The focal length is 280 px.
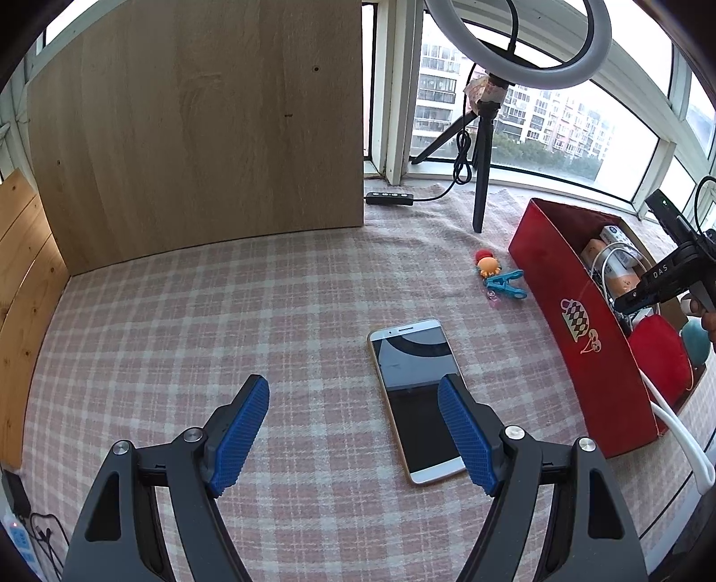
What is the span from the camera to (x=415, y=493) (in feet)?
0.561

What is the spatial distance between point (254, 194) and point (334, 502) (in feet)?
1.093

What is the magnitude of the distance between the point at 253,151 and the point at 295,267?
148 mm

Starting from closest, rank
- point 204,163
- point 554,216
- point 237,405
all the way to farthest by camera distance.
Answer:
point 237,405, point 204,163, point 554,216

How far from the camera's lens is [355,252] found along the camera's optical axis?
1.067 feet

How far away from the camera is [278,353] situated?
0.803 ft

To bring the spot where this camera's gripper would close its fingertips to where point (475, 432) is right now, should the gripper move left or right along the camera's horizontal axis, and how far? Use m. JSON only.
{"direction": "right", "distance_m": 0.039}

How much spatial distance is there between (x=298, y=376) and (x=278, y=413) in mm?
38

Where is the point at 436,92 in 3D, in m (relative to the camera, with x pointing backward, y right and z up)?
(-0.345, 0.139, 0.352)

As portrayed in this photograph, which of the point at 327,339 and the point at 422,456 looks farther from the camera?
the point at 327,339

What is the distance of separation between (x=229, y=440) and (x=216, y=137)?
316 mm

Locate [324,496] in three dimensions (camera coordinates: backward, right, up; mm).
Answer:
(-170, -22, -147)

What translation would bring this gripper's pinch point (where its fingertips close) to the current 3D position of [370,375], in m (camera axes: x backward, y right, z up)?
(-0.103, 0.015, -0.029)

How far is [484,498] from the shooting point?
6.39 inches

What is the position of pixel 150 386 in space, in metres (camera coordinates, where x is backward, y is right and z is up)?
(-0.214, -0.207, -0.085)

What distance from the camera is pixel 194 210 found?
0.986 feet

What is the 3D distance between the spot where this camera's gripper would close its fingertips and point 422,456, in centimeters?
11.1

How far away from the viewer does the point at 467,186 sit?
440mm

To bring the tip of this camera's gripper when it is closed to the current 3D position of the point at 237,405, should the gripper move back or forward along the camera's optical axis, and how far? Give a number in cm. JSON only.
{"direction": "back", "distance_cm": 4.4}

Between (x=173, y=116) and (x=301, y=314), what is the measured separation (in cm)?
28.7

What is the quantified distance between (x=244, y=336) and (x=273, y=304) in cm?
4.6

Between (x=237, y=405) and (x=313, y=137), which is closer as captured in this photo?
(x=237, y=405)

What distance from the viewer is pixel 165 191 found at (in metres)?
0.273

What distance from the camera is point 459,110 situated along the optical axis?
372 millimetres

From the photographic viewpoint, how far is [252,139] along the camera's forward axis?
0.845 feet

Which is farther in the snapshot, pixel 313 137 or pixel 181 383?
pixel 313 137

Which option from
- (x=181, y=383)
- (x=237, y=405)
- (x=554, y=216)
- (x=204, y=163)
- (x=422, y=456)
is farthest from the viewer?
(x=554, y=216)
